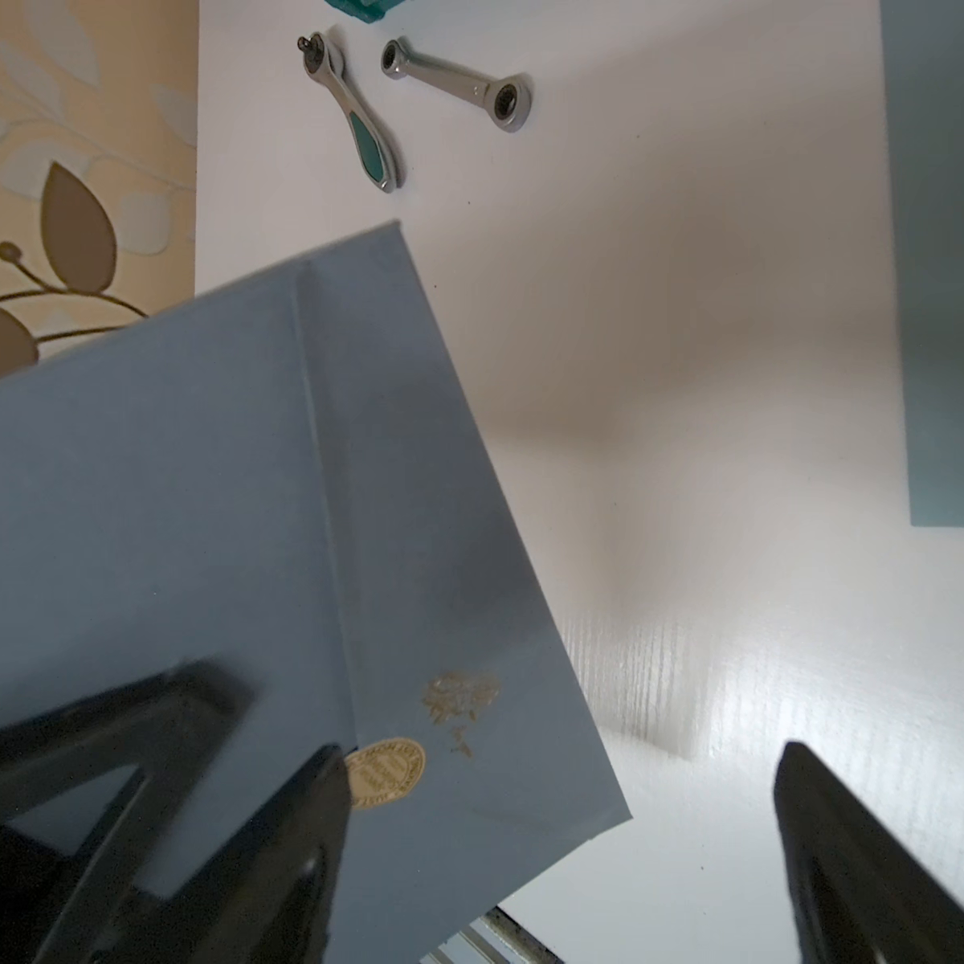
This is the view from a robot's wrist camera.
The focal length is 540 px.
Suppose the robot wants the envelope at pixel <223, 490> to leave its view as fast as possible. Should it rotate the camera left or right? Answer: right
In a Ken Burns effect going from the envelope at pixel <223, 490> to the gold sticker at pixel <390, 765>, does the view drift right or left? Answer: right
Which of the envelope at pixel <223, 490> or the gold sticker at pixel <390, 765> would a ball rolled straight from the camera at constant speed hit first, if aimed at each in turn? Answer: the envelope
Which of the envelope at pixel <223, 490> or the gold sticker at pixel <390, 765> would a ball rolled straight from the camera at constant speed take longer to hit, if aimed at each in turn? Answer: the gold sticker
